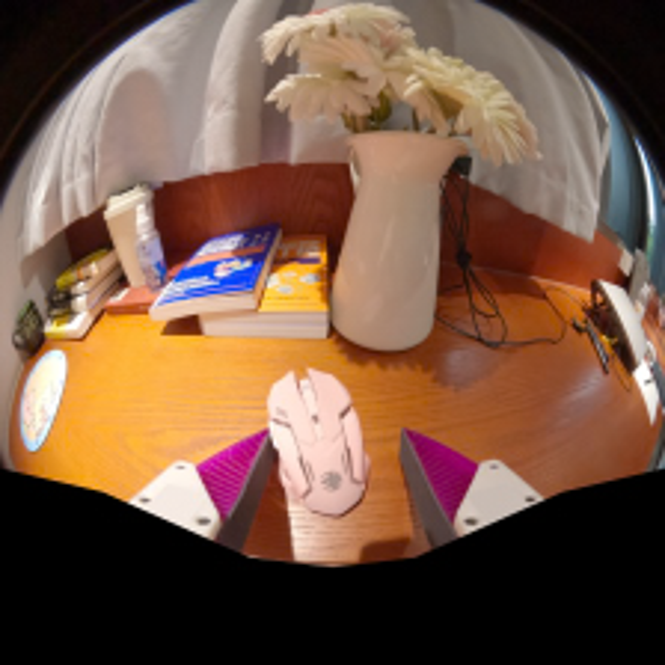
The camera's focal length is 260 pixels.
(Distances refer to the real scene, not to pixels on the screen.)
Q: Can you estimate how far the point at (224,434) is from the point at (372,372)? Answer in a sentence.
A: They're about 154 mm apart.
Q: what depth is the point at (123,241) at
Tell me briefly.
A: 275 mm.
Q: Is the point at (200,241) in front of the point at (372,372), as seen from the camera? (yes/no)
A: no
